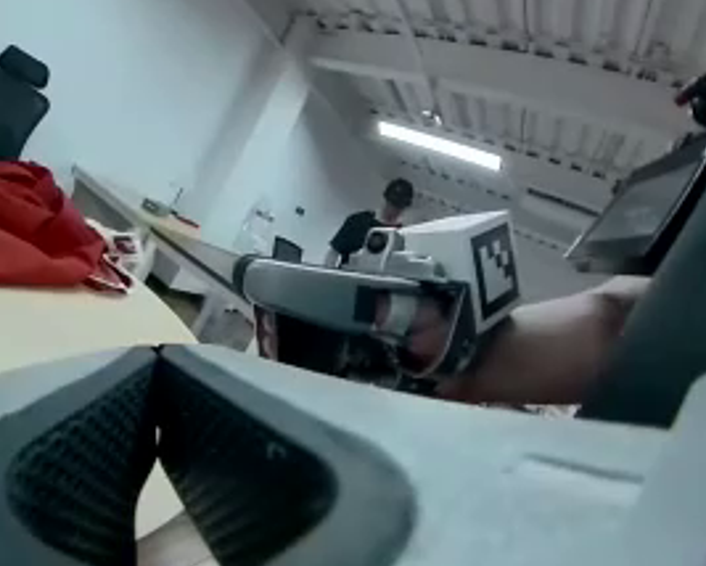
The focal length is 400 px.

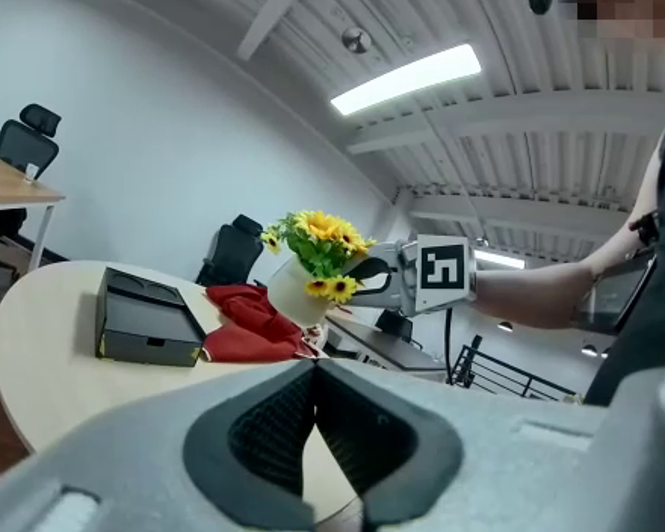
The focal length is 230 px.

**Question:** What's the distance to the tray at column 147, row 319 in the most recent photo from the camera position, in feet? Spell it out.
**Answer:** One foot.

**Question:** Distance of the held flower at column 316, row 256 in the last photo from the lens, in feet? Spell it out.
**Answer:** One foot.

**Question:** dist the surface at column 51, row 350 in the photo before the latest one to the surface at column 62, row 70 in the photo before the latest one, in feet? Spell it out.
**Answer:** Seven feet.

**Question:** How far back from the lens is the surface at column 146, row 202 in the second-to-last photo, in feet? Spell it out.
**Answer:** Seven feet.

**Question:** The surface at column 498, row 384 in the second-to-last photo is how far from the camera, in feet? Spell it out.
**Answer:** One foot.

